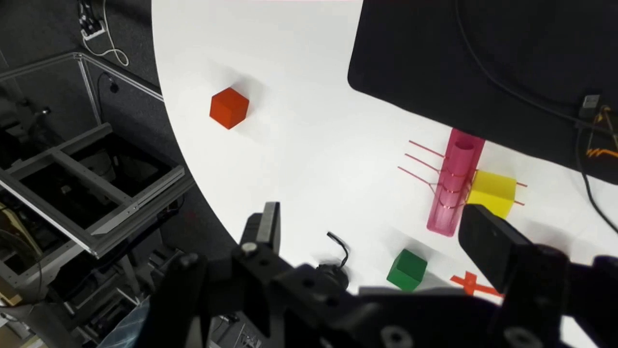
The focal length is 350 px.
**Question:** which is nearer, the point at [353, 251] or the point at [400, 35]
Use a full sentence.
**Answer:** From the camera's viewpoint, the closer of the point at [353, 251] and the point at [400, 35] is the point at [400, 35].

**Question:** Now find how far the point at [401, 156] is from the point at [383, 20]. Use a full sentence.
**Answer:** Taking depth into account, the point at [383, 20] and the point at [401, 156] are 8.2 inches apart.

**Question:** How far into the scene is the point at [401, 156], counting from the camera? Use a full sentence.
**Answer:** Seen from the camera, the point at [401, 156] lies at a depth of 22.1 inches.

